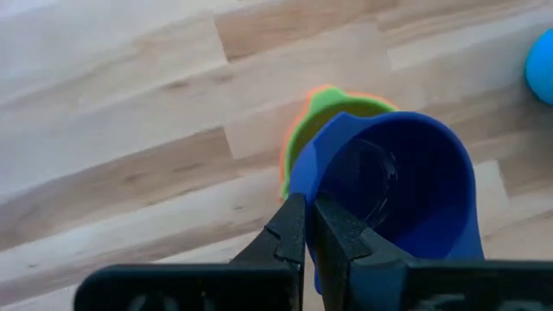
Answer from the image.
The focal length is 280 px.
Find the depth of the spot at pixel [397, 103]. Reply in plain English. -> Looks like 21.5 centimetres.
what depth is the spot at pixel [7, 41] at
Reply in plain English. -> Around 22.5 centimetres.
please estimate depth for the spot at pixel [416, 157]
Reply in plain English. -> About 13.6 centimetres from the camera.
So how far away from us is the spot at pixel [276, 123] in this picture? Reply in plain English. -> About 21.9 centimetres.
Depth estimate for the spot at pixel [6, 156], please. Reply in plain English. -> Depth: 22.9 centimetres.
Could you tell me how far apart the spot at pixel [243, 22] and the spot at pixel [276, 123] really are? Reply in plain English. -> Approximately 8.3 centimetres.
